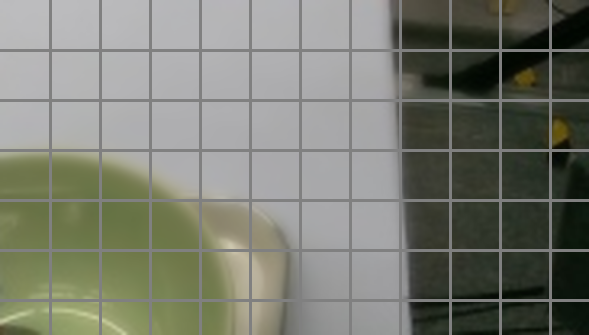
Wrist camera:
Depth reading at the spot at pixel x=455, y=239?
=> approx. 1131 mm
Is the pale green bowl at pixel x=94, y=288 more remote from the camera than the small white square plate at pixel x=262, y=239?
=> no
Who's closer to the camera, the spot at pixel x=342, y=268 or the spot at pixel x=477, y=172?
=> the spot at pixel x=342, y=268
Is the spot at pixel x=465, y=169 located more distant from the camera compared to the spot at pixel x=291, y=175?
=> yes
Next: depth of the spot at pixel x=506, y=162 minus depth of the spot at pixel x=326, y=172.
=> approx. 940 mm
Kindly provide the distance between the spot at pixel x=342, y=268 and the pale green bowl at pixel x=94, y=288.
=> approx. 100 mm
